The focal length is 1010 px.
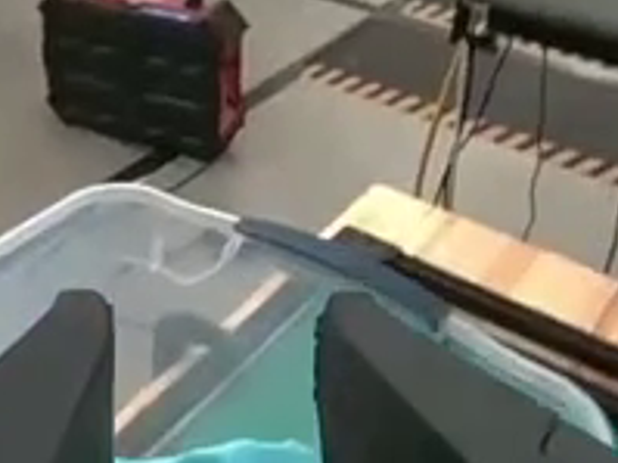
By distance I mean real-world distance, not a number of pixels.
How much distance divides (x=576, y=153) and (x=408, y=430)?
2.833m

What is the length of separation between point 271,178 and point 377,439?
256.4cm

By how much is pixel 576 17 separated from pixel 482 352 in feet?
2.354

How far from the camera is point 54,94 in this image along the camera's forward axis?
2.743m

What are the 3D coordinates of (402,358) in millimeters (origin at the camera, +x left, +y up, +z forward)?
(-7, -11, 89)

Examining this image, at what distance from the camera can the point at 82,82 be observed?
8.765 feet

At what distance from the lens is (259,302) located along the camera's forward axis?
591 millimetres

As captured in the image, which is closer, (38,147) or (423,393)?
(423,393)

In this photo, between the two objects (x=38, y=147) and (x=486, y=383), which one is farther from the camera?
(x=38, y=147)

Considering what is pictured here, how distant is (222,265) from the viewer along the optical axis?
59.9 centimetres

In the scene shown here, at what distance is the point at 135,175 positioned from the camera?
8.564ft

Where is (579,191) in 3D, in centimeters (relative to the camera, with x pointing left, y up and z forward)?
(-66.1, 10.8, 269.1)

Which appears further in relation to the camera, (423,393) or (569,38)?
(569,38)

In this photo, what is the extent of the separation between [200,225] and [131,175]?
2052mm

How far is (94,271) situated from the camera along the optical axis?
61.8 cm

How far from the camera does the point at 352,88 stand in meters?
3.040

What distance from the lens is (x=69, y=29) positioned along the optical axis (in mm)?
2582

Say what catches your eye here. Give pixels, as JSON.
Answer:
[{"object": "clear tub", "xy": [7, 287]}]
